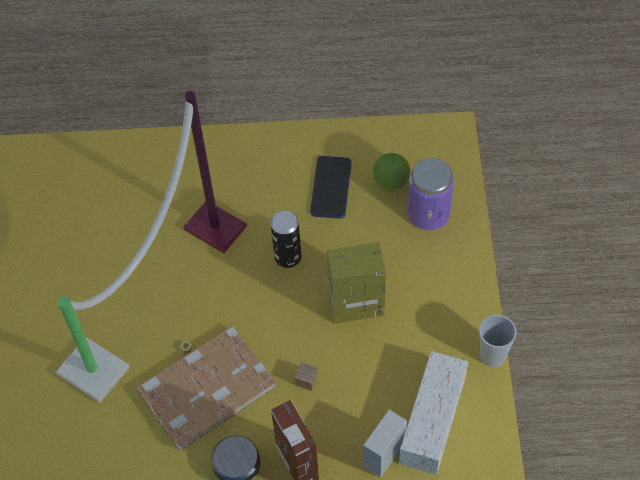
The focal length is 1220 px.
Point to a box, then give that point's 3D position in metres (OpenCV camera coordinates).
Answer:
[356,282], at (0.066, 0.077, 2.199)

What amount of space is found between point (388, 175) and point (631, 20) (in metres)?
1.610

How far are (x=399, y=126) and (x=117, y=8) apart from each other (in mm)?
1544

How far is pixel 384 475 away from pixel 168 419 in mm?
401

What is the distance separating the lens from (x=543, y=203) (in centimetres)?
336.8

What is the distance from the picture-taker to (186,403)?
7.286ft

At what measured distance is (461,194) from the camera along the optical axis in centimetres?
246.7

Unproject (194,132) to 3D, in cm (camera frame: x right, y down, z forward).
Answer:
(-22.1, -19.0, 215.5)

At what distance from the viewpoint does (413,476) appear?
2155 mm

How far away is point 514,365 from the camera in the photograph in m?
3.112

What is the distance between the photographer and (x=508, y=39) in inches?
144.96

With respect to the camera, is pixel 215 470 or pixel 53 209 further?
pixel 53 209

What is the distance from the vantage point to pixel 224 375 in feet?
7.376

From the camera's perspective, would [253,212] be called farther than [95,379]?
Yes

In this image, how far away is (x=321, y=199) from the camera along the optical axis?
2.460m

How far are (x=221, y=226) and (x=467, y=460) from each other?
671 mm

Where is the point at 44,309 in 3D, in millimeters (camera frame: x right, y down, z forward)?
(-531, 134, 2355)

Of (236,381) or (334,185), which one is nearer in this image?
(236,381)
